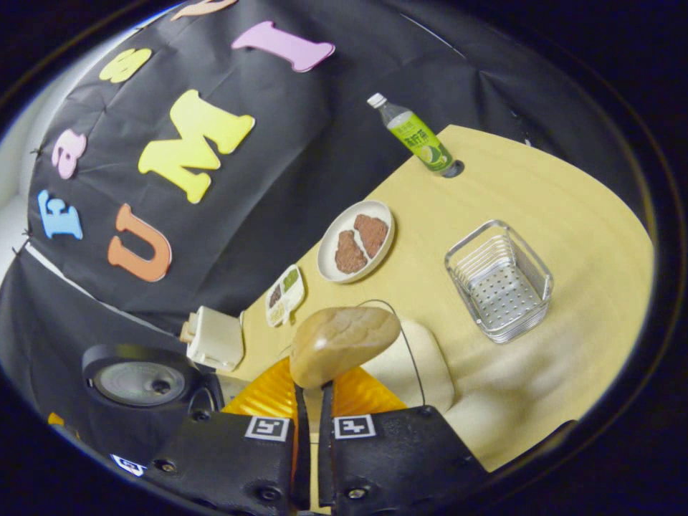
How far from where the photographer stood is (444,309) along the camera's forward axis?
0.928ft

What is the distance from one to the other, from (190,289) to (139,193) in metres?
0.477

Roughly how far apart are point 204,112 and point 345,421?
0.777 m

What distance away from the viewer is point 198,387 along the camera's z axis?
27.2 cm

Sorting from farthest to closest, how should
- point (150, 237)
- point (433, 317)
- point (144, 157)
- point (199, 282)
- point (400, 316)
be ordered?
1. point (199, 282)
2. point (150, 237)
3. point (144, 157)
4. point (400, 316)
5. point (433, 317)

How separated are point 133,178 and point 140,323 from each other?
693mm

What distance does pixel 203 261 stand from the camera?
0.726 meters

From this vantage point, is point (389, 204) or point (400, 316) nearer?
point (400, 316)

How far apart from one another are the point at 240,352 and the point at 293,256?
0.408m

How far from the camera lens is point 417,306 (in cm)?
31.8

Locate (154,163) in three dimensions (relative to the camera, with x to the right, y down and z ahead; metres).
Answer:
(-0.590, -0.357, 0.491)

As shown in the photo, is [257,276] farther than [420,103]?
Yes

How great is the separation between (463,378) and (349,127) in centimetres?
68.1

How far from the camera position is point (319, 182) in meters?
0.652

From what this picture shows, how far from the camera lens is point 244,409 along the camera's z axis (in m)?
0.069

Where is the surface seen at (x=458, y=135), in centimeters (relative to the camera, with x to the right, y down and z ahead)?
(27.9, -31.6, 41.5)

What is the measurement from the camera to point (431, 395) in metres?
0.204

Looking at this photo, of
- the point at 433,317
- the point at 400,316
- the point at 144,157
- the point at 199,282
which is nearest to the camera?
the point at 433,317

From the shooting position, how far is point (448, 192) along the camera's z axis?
37.8 cm

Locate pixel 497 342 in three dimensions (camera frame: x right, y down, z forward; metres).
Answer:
(0.179, 0.104, 0.201)

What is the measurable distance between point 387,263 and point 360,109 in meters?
0.499

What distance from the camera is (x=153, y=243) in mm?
619

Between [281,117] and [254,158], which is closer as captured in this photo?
[281,117]
